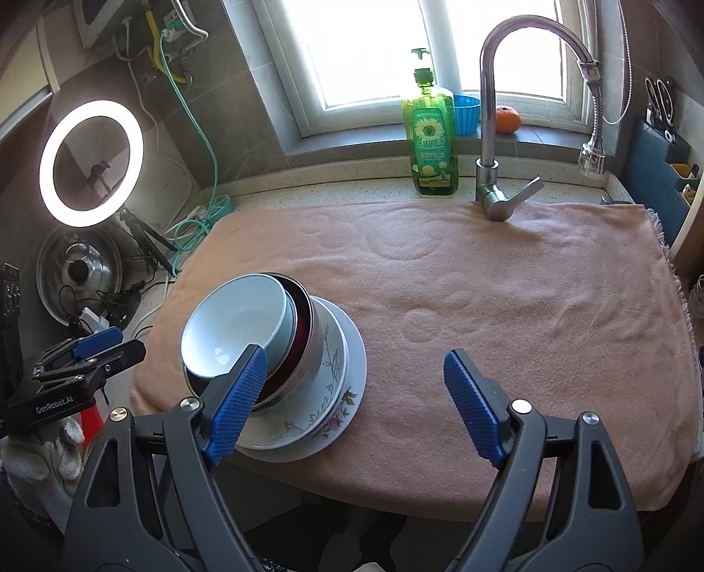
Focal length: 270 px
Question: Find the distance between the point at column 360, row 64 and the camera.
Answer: 20.0 inches

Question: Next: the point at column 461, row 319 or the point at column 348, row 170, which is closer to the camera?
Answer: The point at column 461, row 319

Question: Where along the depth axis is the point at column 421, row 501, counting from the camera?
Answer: 7.3 inches

